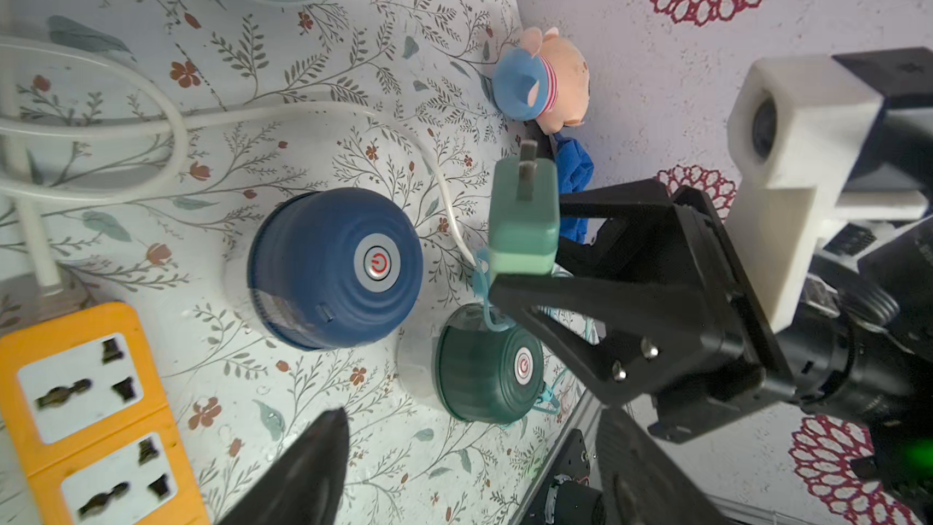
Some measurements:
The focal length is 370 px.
Operator: What planar move lines the claw up with the green charger plug, no forward motion?
Robot: Needs 1.6 cm right and 2.7 cm up to point at the green charger plug.
Operator: What forward advance puts the fingertips level with the blue cloth at pixel (574, 163)?
Robot: Close to 41.3 cm.
Operator: The blue cloth at pixel (574, 163): left or right of the hand?
Robot: Right, that's it.
Operator: how far is the green charger plug in front of gripper along the direction its pointing
Robot: About 6.6 cm along the axis.
